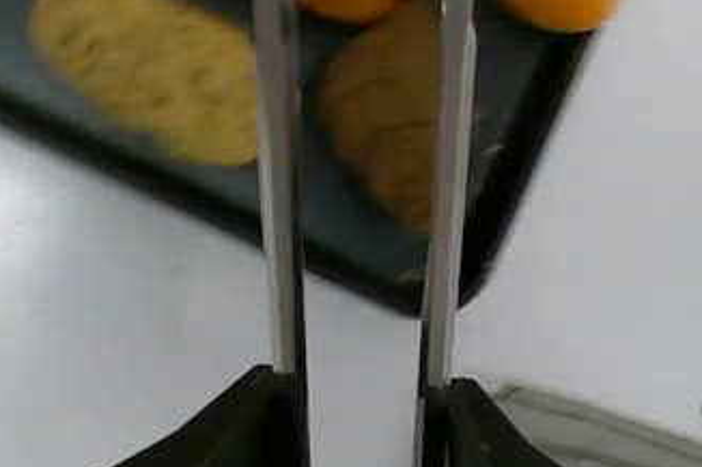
(1) Determine the length of the bread slice at column 166, row 69. Use m. Digits only.
Solution: 0.096
